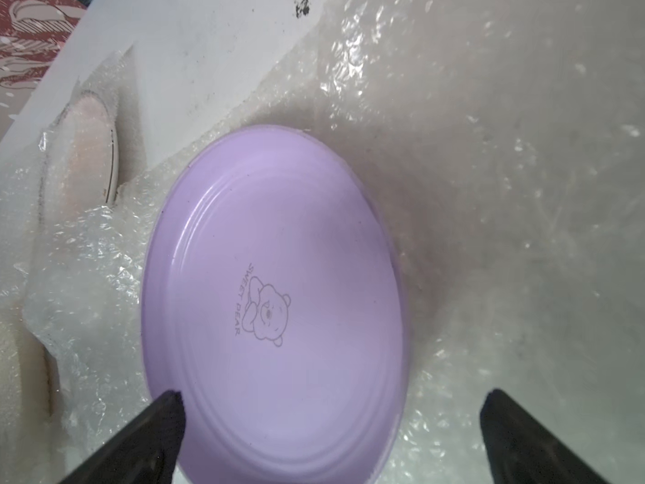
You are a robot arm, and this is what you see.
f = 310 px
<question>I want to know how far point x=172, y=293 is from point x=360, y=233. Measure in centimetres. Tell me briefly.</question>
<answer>Straight-line distance, point x=172, y=293 to point x=360, y=233: 16cm.</answer>
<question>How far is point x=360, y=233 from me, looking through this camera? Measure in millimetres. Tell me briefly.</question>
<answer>From where the picture was taken, point x=360, y=233 is about 166mm away.</answer>
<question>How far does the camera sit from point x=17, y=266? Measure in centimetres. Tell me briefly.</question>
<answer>Measured from the camera, point x=17, y=266 is 36cm away.</answer>
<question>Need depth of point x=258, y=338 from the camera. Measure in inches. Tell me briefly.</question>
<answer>The distance between the lens and point x=258, y=338 is 8in.</answer>
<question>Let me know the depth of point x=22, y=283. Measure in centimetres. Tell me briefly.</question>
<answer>The distance from the camera to point x=22, y=283 is 35cm.</answer>
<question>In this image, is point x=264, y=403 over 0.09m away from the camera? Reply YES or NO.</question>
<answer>YES</answer>
